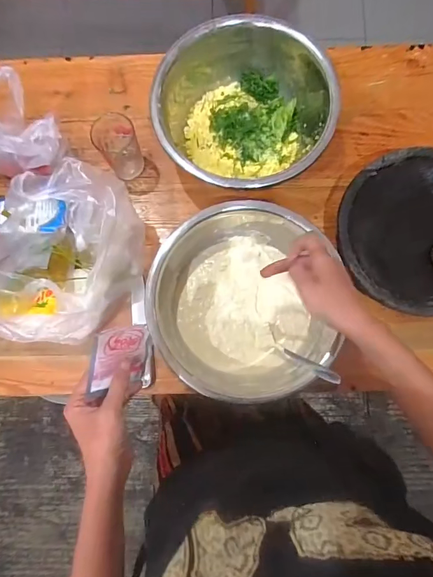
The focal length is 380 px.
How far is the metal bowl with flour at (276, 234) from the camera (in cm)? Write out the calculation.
Endpoints: (244, 200), (244, 403)
Actual span: about 29.7 cm
Span in the image = 403 - 200 = 203 px
Distance from the camera = focal length * actual span / span in the image = 380 * 29.7 / 203 = 55.6 cm
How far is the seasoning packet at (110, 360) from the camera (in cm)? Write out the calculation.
Endpoints: (104, 331), (103, 397)
Actual span: about 7.4 cm
Span in the image = sqrt((104 - 103)^2 + (397 - 331)^2) = 66 px
Distance from the camera = focal length * actual span / span in the image = 380 * 7.4 / 66 = 42.6 cm
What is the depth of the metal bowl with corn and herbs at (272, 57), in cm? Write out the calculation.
Endpoints: (149, 101), (340, 101)
Actual span: about 29.7 cm
Span in the image = 340 - 149 = 191 px
Distance from the camera = focal length * actual span / span in the image = 380 * 29.7 / 191 = 59.1 cm
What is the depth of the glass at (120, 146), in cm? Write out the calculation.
Endpoints: (98, 117), (141, 173)
Actual span: about 11.6 cm
Span in the image = sqrt((141 - 98)^2 + (173 - 117)^2) = 71 px
Distance from the camera = focal length * actual span / span in the image = 380 * 11.6 / 71 = 62.1 cm
